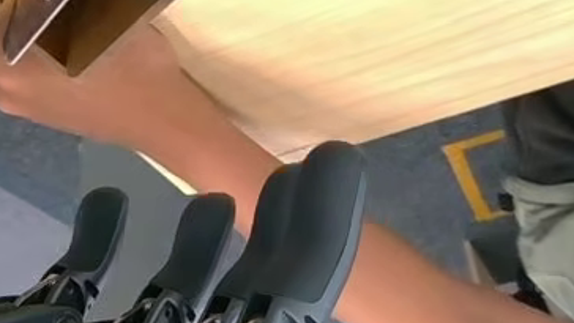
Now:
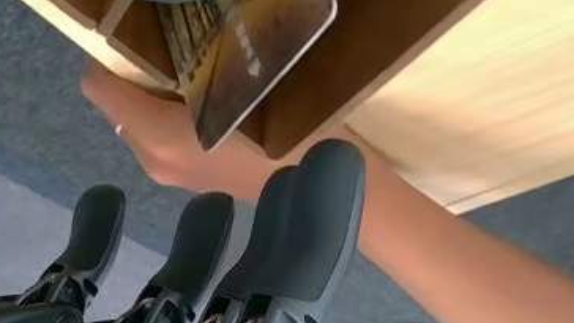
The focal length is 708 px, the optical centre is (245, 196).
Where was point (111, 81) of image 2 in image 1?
out of view
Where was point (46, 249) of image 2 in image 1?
out of view
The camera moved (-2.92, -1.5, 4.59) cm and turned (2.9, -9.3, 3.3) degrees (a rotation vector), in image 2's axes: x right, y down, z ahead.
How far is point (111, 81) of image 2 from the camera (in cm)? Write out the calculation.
Same point in image 1: out of view, so can't triangulate
Depth ≈ 36.1 cm
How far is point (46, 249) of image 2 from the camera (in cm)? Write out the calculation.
Same point in image 1: out of view, so can't triangulate
Depth ≈ 187.7 cm
